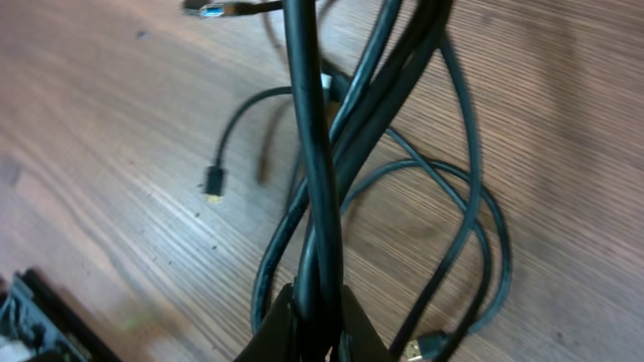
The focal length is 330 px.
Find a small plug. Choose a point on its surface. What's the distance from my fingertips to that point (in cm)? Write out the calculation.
Where the fingertips would meet: pixel (317, 300), depth ≈ 9.5 cm
Small plug: pixel (213, 185), depth ≈ 28.7 cm
Ahead = object depth - fingertip depth = 28.7 - 9.5 = 19.2 cm
Right of the fingertips ≈ -9.2 cm
Down from the fingertips ≈ -3.0 cm
Total distance = √(ahead² + right² + down²) = √(19.2² + (-9.2)² + (-3.0)²) = 21.5 cm
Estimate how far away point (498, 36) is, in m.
0.195
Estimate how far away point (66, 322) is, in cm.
38.2
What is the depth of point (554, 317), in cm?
19.6
